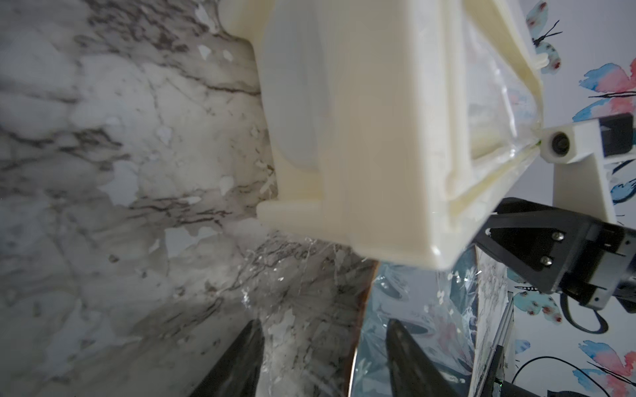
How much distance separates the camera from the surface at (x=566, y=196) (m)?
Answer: 0.185
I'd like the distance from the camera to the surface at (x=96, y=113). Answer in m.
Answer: 0.067
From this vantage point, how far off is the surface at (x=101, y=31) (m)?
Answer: 0.068
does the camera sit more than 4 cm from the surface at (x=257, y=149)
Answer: yep
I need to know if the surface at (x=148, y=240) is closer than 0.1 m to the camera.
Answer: yep
